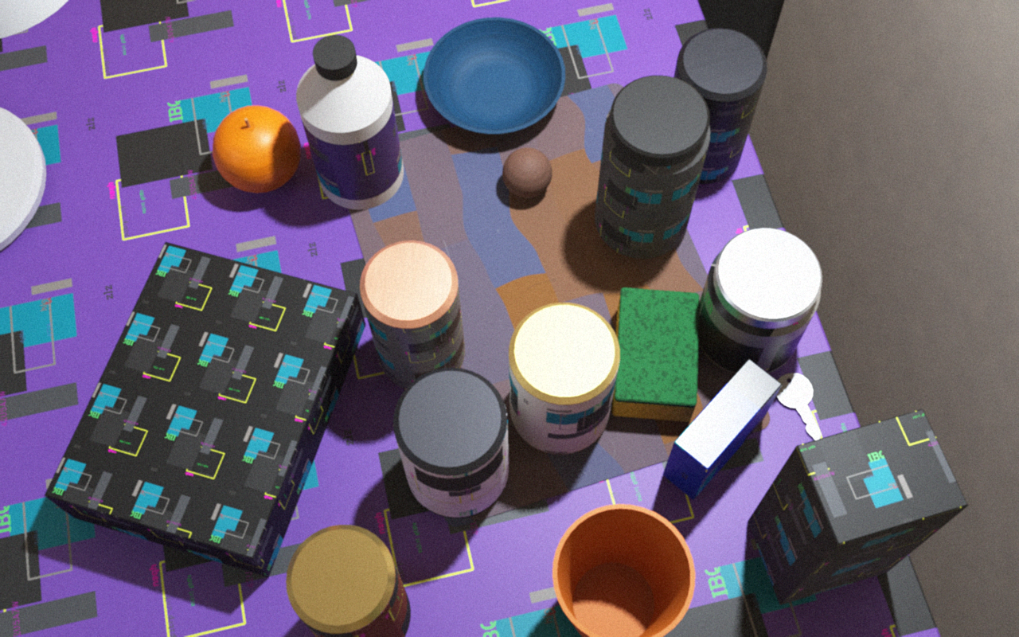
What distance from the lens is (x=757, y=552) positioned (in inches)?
33.28

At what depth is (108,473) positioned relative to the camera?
0.815 meters

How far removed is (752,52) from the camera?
87.8cm

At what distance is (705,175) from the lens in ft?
3.138

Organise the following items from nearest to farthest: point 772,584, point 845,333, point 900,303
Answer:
point 772,584 < point 900,303 < point 845,333

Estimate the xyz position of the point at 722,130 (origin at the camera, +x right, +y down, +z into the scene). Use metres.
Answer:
(0.160, -0.142, 0.899)

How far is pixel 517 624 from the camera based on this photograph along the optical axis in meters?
0.826

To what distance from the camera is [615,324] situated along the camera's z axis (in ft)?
3.017

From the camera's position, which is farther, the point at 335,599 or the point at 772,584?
the point at 772,584

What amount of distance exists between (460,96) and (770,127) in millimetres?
934

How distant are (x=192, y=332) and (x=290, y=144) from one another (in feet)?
0.573

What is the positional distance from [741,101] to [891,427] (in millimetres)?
282

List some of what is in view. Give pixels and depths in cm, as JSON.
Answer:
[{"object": "bottle", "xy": [350, 126], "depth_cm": 86.2}, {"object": "box", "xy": [720, 429], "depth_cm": 80.6}]

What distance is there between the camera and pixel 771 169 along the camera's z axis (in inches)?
73.14

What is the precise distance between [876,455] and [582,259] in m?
0.318

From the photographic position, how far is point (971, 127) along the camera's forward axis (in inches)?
48.22

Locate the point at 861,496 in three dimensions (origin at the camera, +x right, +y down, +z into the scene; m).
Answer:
(0.203, 0.102, 0.688)
